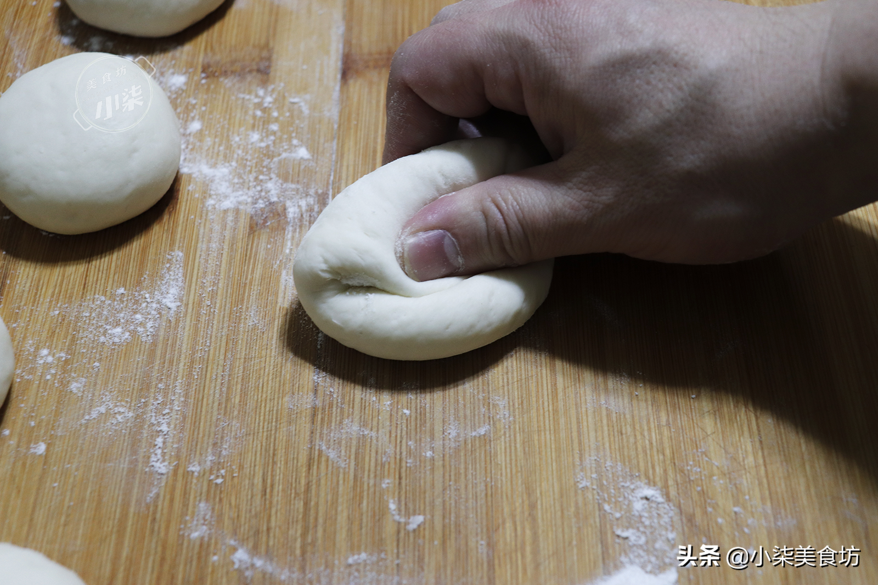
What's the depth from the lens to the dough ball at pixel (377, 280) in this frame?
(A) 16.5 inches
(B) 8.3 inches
(B) 8.3 inches
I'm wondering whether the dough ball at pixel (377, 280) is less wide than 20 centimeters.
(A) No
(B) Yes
(B) Yes
